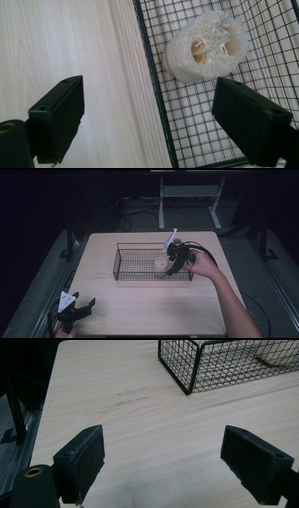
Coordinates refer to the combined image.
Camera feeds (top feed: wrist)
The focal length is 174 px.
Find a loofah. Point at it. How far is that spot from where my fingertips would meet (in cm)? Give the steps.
Where the fingertips would meet: at (144, 82), depth ≈ 11.2 cm
Loofah: at (206, 50), depth ≈ 16.1 cm
Forward = object depth - fingertip depth = 16.1 - 11.2 = 4.9 cm
Right of the fingertips ≈ 6.1 cm
Down from the fingertips ≈ -2.7 cm
Total distance = sqrt(forward^2 + right^2 + down^2) = sqrt(4.9^2 + 6.1^2 + (-2.7)^2) = 8.3 cm
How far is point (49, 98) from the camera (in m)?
0.07
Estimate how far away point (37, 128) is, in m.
0.06
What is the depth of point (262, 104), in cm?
6.6
